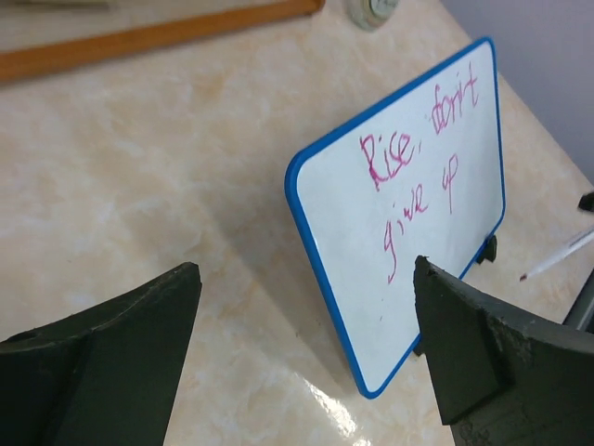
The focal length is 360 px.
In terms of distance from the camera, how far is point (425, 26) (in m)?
0.619

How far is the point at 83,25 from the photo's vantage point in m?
0.341

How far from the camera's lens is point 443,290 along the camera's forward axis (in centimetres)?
11.9

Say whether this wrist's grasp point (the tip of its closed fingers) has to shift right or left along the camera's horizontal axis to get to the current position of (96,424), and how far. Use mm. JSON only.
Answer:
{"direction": "left", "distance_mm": 46}

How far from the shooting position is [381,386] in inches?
11.59

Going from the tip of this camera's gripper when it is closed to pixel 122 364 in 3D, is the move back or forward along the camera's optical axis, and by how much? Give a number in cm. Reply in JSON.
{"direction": "back", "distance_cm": 6.2}

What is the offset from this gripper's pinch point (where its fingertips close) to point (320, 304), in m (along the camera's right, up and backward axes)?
(0.016, -0.054, -0.182)

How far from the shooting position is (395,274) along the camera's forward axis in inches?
11.31

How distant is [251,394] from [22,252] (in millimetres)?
195

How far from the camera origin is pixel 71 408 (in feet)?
0.227

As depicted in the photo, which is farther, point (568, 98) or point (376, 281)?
point (568, 98)

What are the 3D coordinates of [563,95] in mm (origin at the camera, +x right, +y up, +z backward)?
(476, 233, -651)

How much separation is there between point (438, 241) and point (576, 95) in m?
0.537

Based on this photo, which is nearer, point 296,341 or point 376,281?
point 376,281

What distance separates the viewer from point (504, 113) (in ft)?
1.992

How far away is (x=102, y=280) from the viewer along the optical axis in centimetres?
26.7

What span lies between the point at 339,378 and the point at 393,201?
0.158 meters

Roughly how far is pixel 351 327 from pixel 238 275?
0.357 ft

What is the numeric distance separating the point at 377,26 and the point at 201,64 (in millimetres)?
287

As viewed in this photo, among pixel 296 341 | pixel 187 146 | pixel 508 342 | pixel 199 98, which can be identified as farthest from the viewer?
pixel 199 98

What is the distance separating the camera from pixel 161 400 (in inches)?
4.43

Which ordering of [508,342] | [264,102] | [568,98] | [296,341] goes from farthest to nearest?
[568,98], [264,102], [296,341], [508,342]

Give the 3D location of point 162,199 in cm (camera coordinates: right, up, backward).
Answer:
(-11.9, 2.1, -31.1)

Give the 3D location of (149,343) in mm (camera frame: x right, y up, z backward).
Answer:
(-43, -34, -102)

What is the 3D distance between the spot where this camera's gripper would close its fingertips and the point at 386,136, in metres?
0.146

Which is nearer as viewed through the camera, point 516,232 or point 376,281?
point 376,281

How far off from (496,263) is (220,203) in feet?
1.131
